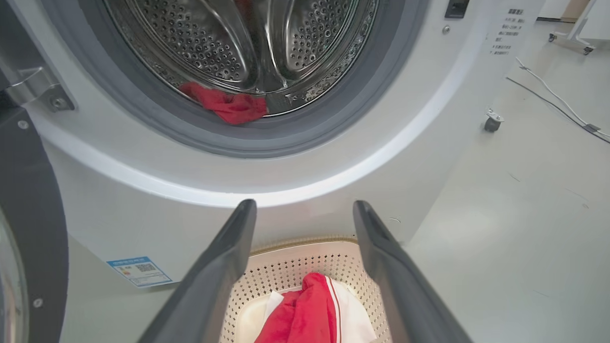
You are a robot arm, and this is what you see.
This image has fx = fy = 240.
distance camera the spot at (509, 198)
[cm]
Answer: about 66.1 cm
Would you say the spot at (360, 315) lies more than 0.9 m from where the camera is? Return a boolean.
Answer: false
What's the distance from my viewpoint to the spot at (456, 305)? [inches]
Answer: about 17.4 in
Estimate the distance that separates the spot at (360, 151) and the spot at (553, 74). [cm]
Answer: about 184.2 cm
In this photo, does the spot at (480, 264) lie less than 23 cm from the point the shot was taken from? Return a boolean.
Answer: false
